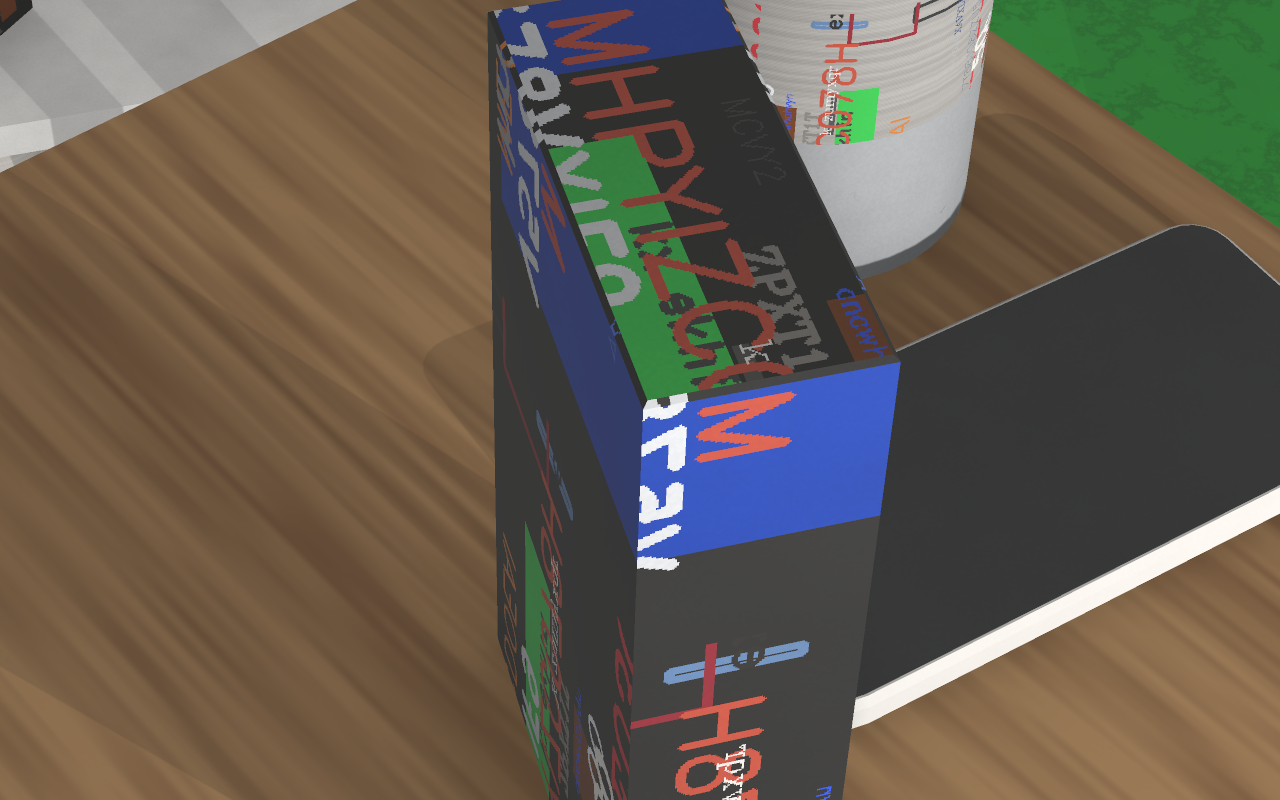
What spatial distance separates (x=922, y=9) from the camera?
55.2 cm

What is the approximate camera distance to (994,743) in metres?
0.516

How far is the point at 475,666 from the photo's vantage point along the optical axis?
0.526m

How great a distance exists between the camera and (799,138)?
0.571 metres

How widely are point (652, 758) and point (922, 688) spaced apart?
111 millimetres

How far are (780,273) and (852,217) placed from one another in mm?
209

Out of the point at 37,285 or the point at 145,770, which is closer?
the point at 145,770

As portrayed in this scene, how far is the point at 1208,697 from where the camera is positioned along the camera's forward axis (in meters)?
0.525

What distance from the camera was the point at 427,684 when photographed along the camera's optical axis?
1.714ft

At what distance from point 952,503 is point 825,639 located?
140mm

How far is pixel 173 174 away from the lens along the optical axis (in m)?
0.620

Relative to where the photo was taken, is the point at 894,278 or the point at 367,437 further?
the point at 894,278

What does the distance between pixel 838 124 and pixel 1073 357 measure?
0.069 meters

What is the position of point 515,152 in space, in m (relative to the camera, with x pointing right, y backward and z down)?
(-0.019, -0.419, -0.037)

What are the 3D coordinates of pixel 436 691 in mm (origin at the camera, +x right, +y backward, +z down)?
(-38, -521, 55)

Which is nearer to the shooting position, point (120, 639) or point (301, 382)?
point (120, 639)

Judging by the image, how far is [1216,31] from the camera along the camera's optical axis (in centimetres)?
248.8
